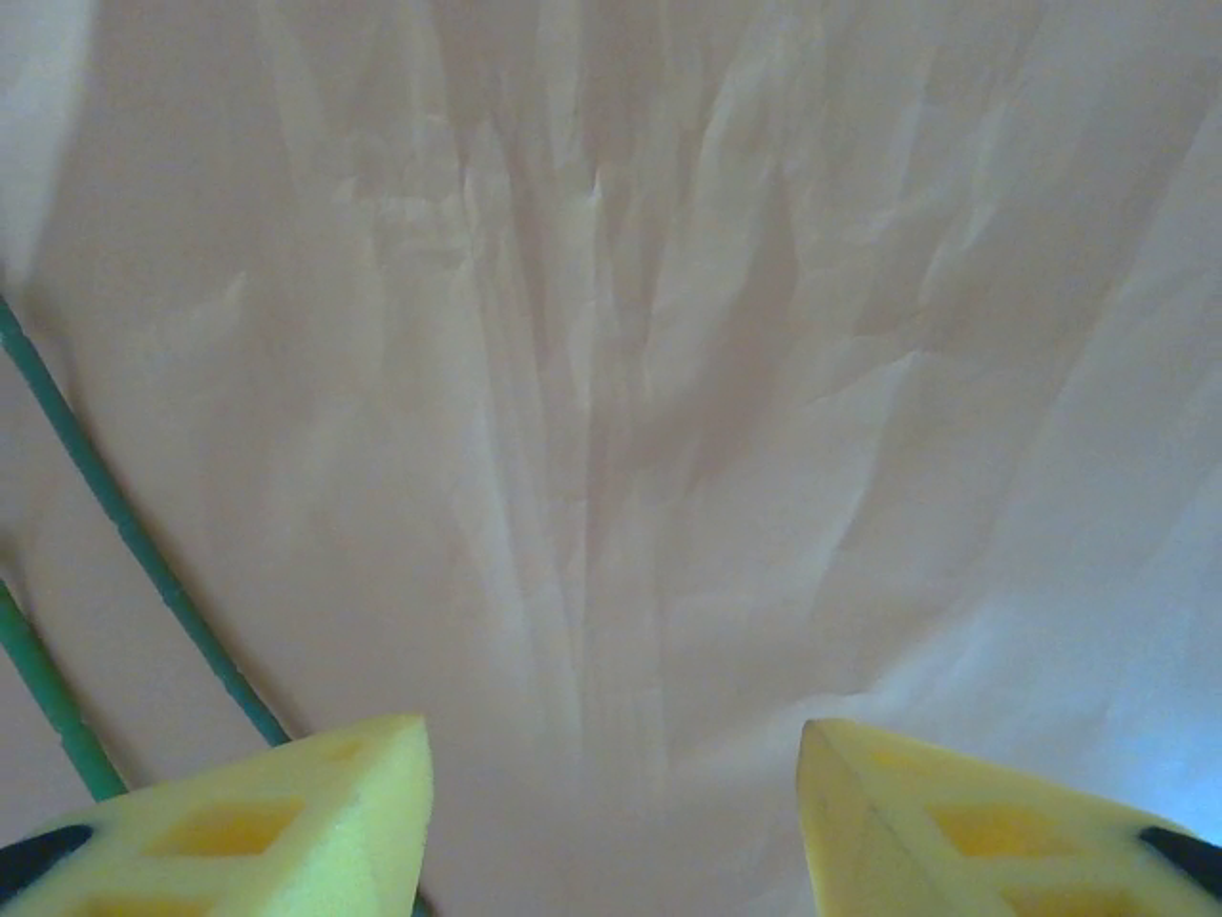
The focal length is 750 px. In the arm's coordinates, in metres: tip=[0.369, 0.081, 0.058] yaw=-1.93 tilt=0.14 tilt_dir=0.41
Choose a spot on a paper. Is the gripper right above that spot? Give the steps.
Paper: at (625, 390)
Spot straight below the gripper: (642, 578)
Error right in the image ≈ -0.004 m
Error up in the image ≈ 0.035 m
Image right, in the arm's axes = (cos(yaw), sin(yaw)) = (cos(-1.93), sin(-1.93)) = (-0.352, -0.936)
Image up, in the arm's axes = (-sin(yaw), cos(yaw)) = (0.936, -0.352)
Move = error right · image right + error up · image up = -0.004 · (-0.352, -0.936) + 0.035 · (0.936, -0.352) = (0.034, -0.009) m
Goal = tip + move = (0.369, 0.081) + (0.034, -0.009) = (0.403, 0.072) m
Distance to move = √(0.034² + (-0.009)²) = 0.035 m
Lined up (within 0.02 m)? 0.035 ≥ 0.02, so no
